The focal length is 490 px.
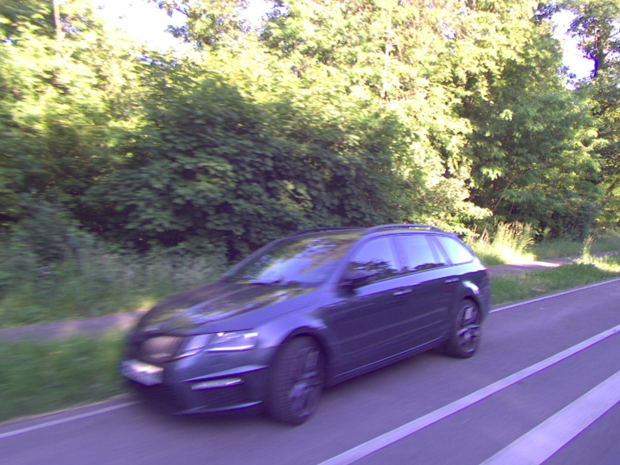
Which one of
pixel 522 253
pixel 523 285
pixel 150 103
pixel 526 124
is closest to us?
pixel 150 103

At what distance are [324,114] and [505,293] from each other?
5.99 m

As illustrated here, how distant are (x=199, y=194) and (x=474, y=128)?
50.7ft

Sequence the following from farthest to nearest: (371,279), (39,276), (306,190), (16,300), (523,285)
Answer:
1. (306,190)
2. (523,285)
3. (39,276)
4. (16,300)
5. (371,279)

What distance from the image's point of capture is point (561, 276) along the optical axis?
1350 cm

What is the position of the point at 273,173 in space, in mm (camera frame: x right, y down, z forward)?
(-902, -1366, 11663)

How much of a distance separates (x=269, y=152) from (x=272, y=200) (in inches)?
43.6

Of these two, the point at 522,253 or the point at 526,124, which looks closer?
the point at 522,253

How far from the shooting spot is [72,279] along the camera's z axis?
7.57 metres

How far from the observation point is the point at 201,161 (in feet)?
33.1

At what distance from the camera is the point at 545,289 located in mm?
11089

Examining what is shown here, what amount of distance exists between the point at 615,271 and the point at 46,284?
15.0 meters

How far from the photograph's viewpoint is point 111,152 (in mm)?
12852

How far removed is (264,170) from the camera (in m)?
11.6

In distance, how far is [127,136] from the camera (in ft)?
39.5

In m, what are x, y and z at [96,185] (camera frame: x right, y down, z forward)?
(-5.16, -1.07, 11.42)

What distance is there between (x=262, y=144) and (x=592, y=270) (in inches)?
399

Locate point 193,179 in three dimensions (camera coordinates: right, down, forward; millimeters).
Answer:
(-2546, -1111, 10469)

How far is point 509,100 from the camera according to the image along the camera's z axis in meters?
22.2

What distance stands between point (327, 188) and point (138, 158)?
5121 millimetres

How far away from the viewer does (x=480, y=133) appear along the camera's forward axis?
74.0 ft

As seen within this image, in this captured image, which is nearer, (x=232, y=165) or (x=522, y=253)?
(x=232, y=165)

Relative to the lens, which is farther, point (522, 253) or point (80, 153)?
point (522, 253)
